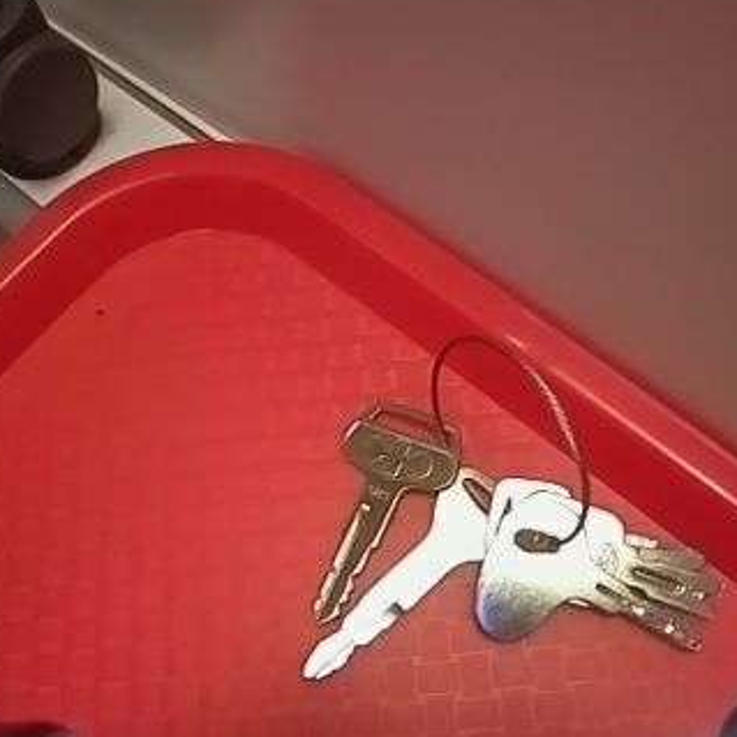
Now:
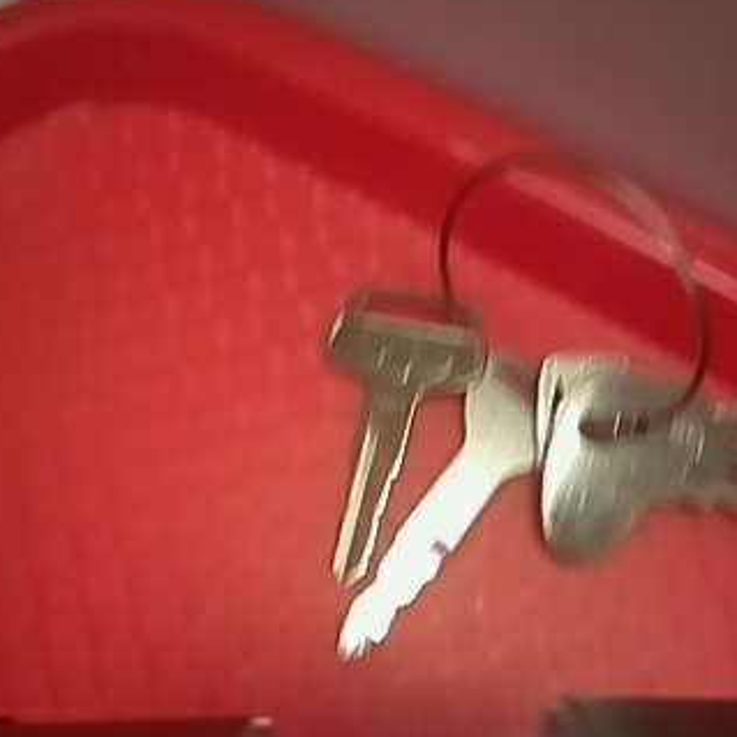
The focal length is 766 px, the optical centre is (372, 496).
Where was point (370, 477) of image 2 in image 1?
[355, 545]
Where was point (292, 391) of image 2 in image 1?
[311, 471]
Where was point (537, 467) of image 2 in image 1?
[481, 559]
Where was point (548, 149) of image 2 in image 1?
[534, 317]
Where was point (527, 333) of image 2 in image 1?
[494, 456]
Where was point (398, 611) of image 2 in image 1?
[354, 651]
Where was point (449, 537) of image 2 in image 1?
[405, 601]
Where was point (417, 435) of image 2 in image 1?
[396, 519]
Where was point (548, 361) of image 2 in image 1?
[504, 481]
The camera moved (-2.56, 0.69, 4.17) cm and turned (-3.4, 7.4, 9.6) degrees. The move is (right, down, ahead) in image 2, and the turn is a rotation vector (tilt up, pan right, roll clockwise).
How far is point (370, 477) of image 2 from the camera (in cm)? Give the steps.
In image 1: (355, 545)
Lens distortion: small
With the camera's turn undone = (355, 545) rotated by (3.4, -7.4, -9.6) degrees = (260, 510)
Shift in x = 260 − 370 = -110 px
Pixels from centre = 260 − 372 = -112 px
Depth = (focal length × move right − pixels from centre × move ahead) ÷ shift = (766 × (-2.56) − (-112) × 4.17) ÷ (-110) = (-1960.96 − (-467.04)) ÷ (-110) = -1493.92 ÷ (-110) = 13.6 cm
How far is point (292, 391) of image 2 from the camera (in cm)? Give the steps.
In image 1: (311, 471)
Lens distortion: small
With the camera's turn undone = (311, 471) rotated by (3.4, -7.4, -9.6) degrees = (203, 444)
Shift in x = 203 − 292 = -89 px
Pixels from centre = 203 − 372 = -169 px
Depth = (focal length × move right − pixels from centre × move ahead) ÷ shift = (766 × (-2.56) − (-169) × 4.17) ÷ (-89) = (-1960.96 − (-704.73)) ÷ (-89) = -1256.23 ÷ (-89) = 14.1 cm
